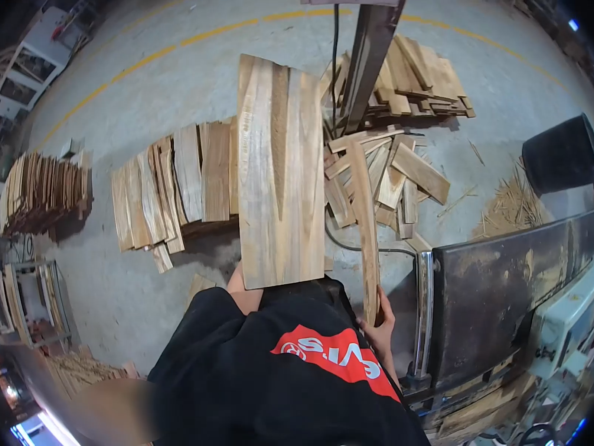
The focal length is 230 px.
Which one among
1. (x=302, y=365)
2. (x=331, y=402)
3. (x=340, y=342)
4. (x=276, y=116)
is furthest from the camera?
(x=276, y=116)

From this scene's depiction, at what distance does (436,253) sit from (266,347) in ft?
1.779

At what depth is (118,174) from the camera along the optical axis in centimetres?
102.0

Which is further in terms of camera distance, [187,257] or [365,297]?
[187,257]

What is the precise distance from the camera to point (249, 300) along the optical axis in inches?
16.26

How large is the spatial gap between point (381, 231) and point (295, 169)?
3.512ft

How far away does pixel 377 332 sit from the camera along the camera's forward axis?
1.570ft

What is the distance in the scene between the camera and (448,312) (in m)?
0.500

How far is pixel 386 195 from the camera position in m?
1.300

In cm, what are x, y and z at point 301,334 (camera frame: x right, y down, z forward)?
(0.7, 16.3, 30.7)

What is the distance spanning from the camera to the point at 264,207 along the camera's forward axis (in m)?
0.430

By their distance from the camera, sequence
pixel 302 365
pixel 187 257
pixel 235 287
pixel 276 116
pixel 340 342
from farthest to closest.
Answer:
pixel 187 257
pixel 276 116
pixel 235 287
pixel 340 342
pixel 302 365

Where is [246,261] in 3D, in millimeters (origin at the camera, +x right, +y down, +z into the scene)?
(-92, 70, 408)

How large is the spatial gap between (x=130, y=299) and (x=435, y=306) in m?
2.004

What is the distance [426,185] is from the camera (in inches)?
51.89

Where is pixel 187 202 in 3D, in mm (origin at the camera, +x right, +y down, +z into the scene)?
(-506, -98, 974)

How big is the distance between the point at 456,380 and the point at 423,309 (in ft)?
1.059

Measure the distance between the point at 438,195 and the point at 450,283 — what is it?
1.061m

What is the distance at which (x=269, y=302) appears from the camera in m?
0.437

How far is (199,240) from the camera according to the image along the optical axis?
4.886 feet

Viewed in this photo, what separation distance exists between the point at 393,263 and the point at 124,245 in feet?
5.396

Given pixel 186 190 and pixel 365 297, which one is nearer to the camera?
pixel 365 297

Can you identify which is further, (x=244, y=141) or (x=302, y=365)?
(x=244, y=141)
